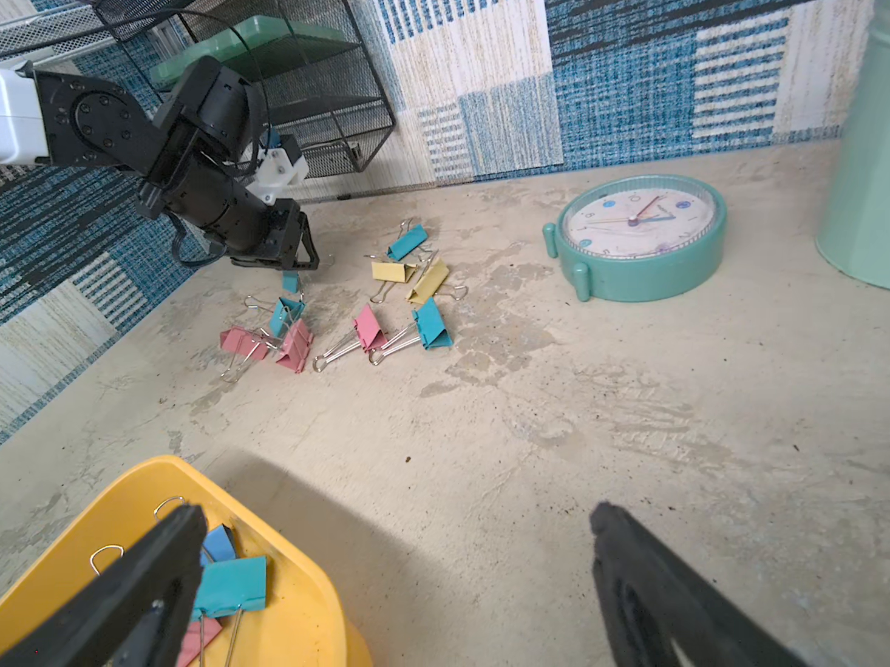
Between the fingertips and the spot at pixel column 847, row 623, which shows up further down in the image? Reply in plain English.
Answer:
The spot at pixel column 847, row 623 is further down in the image.
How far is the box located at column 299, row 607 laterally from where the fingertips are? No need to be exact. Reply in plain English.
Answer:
Seen from the wrist camera, the box located at column 299, row 607 is offset from the fingertips by 6 centimetres to the left.
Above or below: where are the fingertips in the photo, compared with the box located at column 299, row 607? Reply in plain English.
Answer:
In the photo, the fingertips are above the box located at column 299, row 607.
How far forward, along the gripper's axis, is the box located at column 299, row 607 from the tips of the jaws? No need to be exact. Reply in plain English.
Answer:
The forward offset of the box located at column 299, row 607 from the gripper's fingertips along the gripper's axis is 8 centimetres.
